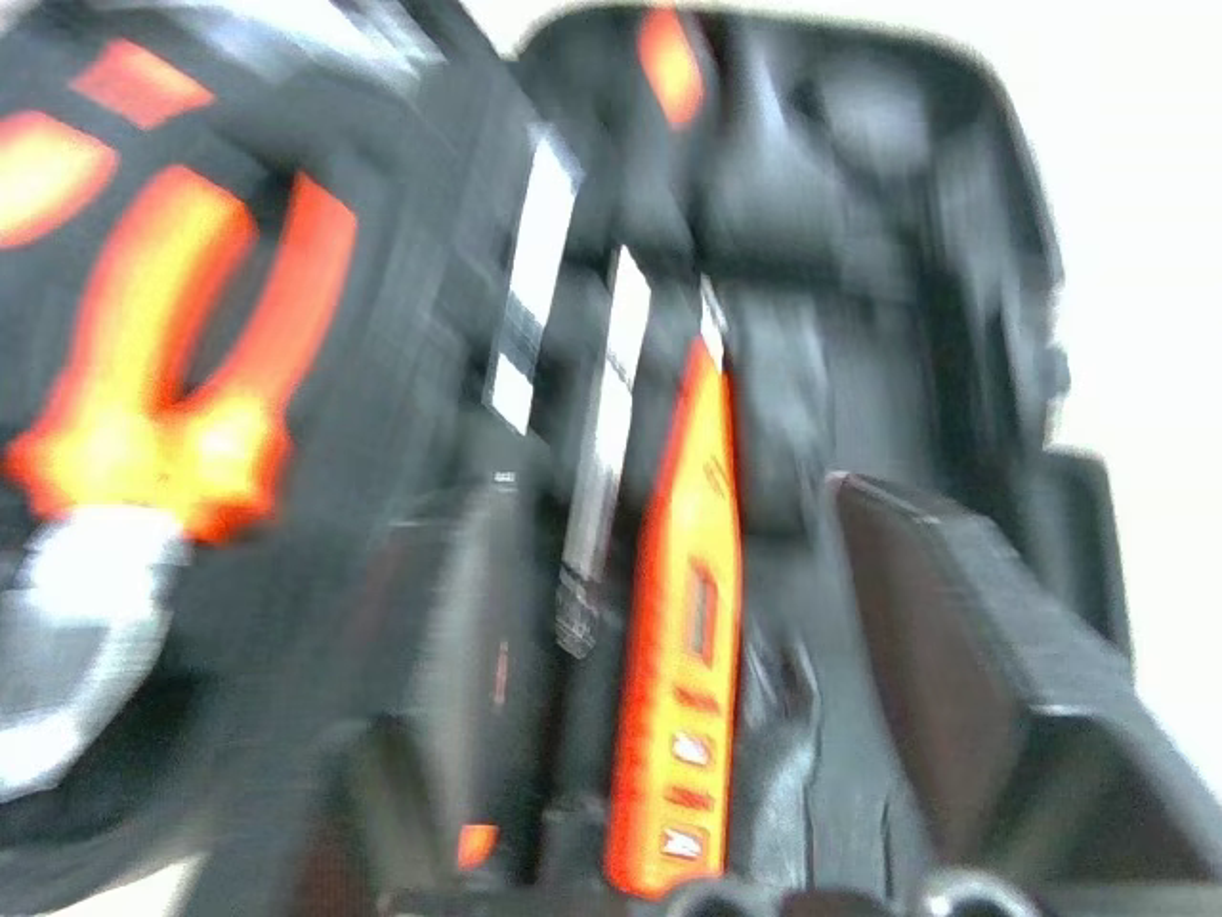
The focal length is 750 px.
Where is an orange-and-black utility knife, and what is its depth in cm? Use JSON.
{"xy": [676, 715], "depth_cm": 13.2}
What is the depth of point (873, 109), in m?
0.20
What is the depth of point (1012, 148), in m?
0.19
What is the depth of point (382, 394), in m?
0.15
